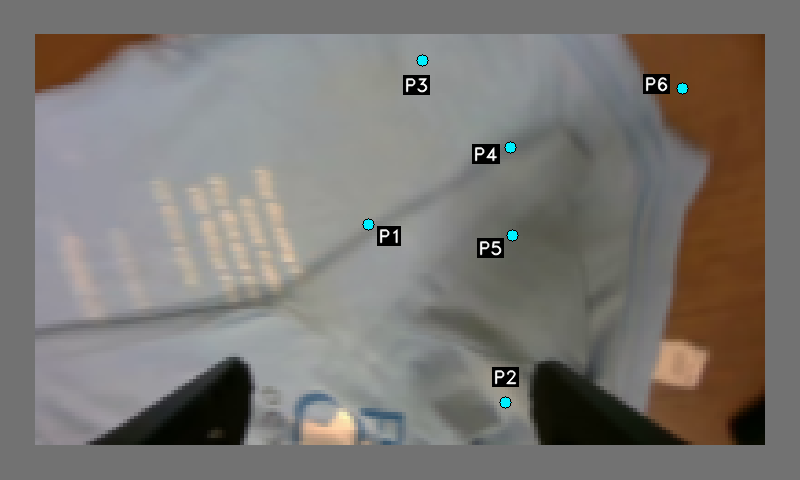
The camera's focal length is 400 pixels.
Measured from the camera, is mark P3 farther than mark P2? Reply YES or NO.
NO

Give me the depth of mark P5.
Around 24.1 cm

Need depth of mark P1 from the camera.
Around 26.3 cm

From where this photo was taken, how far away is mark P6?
Around 20.1 cm

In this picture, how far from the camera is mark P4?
Around 22.9 cm

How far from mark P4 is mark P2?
Around 16.7 cm

